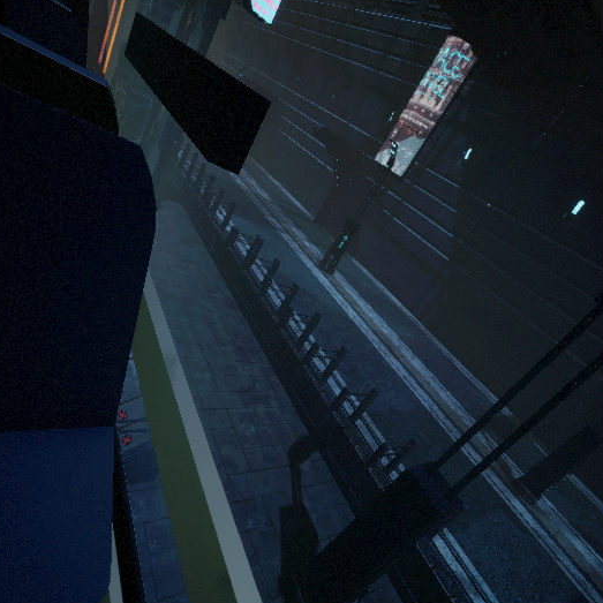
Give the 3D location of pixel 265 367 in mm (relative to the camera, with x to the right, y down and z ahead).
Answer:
(-765, 1465, 8043)

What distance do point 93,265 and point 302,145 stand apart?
95.6 ft

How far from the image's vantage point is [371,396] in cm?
699

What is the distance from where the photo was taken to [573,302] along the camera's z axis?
12.8m

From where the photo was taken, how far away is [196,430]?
1.12 metres

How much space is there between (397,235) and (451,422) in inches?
447

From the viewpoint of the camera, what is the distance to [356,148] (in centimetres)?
2165

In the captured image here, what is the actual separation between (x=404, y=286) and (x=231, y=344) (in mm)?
12743

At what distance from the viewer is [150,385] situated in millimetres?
1377

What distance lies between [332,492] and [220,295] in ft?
18.4

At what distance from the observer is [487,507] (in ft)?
25.6

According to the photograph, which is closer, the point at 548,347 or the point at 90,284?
the point at 90,284

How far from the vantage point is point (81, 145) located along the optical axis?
72cm

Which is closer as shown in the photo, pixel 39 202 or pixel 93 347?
pixel 39 202

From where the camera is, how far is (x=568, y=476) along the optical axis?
11517 mm

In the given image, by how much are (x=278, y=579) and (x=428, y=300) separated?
49.4ft

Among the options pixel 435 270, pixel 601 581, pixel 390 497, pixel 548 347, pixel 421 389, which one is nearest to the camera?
pixel 390 497

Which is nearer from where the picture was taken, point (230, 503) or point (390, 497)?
point (390, 497)

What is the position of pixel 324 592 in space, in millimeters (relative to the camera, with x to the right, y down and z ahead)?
(258, 3206, 3848)

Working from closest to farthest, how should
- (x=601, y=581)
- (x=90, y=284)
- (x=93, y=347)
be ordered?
(x=90, y=284), (x=93, y=347), (x=601, y=581)

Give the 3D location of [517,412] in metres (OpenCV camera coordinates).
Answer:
(8.40, 4.33, 13.70)

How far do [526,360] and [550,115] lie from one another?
9741 millimetres

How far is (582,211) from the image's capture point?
13.4 m
